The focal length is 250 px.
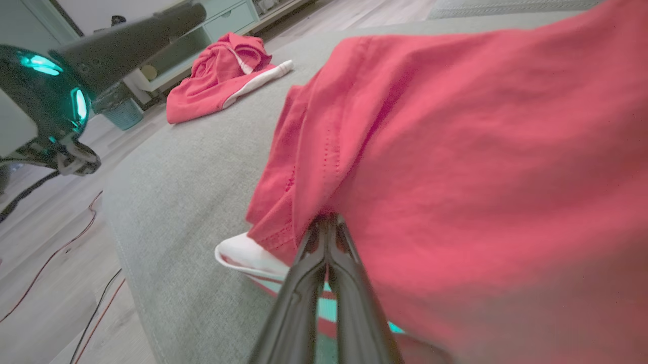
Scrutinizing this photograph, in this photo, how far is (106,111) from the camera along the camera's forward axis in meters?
1.695

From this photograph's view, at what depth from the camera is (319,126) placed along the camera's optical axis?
108mm

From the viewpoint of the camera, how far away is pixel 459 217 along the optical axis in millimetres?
85

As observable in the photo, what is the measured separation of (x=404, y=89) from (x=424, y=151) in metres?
0.032

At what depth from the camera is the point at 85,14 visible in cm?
152.9

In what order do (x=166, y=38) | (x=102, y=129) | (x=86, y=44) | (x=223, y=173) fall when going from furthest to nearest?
(x=102, y=129)
(x=223, y=173)
(x=166, y=38)
(x=86, y=44)

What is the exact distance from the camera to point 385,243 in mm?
95

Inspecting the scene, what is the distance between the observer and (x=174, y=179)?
0.867ft

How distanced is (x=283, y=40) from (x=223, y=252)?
2.321m

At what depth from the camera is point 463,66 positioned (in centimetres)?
9.5

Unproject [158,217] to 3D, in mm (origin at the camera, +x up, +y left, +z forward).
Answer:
(-14, 159, 236)

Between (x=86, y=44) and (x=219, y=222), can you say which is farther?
(x=219, y=222)

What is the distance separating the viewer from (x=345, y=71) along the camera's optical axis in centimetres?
11.7

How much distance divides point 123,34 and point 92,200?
155.9 cm

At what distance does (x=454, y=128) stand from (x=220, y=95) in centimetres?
32.4

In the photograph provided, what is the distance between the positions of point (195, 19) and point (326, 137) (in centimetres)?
12.1

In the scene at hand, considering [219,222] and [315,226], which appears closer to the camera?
[315,226]

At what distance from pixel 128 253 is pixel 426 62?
0.917ft

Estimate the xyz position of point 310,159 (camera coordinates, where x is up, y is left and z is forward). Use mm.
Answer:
(18, 6, 102)

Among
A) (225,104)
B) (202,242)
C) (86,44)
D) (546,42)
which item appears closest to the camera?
(546,42)

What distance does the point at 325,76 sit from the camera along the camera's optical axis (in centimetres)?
11.9

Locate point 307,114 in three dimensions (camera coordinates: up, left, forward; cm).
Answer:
(3.9, 0.8, 11.0)

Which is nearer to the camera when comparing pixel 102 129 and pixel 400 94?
pixel 400 94
